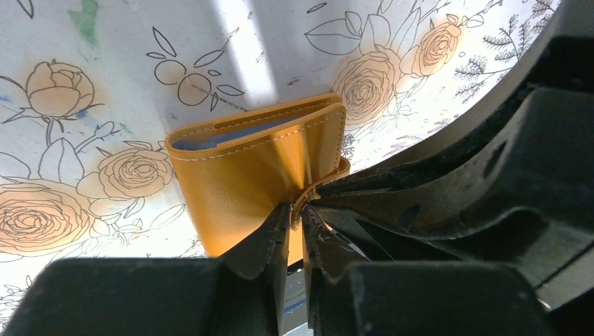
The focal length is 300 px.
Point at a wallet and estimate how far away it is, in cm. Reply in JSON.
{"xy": [254, 157], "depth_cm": 11.7}
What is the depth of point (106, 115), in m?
0.100
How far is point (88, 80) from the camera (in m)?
0.091
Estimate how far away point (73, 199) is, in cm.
11.5
